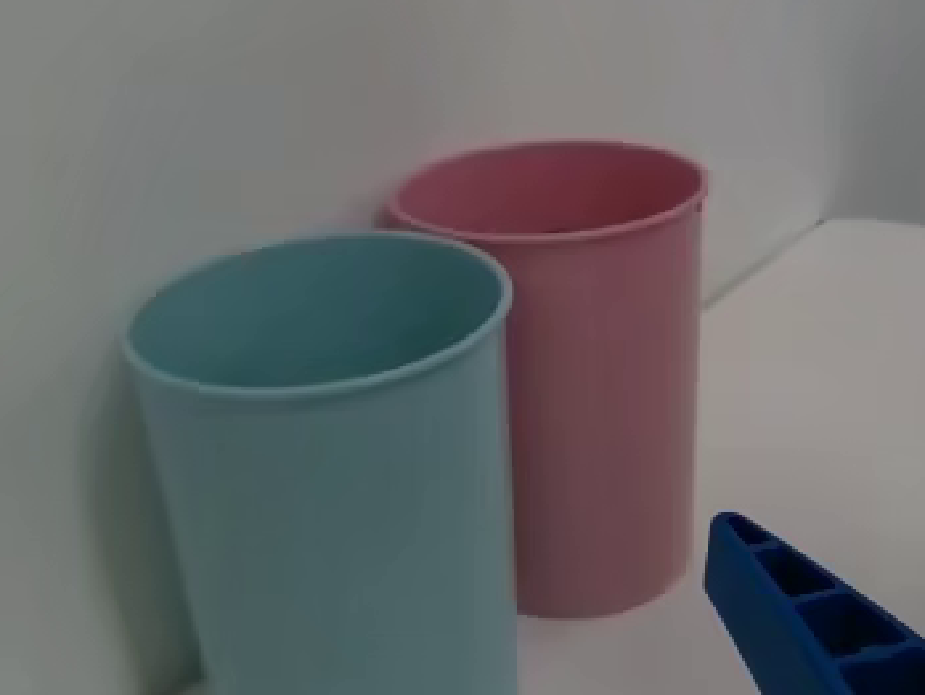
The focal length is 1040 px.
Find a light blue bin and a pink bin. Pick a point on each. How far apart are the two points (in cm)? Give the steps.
Light blue bin: pixel (340, 521), depth ≈ 39.6 cm
Pink bin: pixel (576, 375), depth ≈ 50.5 cm
Offset across the image ≈ 12.4 cm
Depth offset = 50.5 − 39.6 = 10.9 cm
Straight-line distance = √(offset across the image² + depth offset²) = √(12.4² + 10.9²) = 16.5 cm
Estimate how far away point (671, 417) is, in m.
0.537
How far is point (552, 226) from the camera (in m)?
0.631
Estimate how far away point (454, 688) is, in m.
0.443
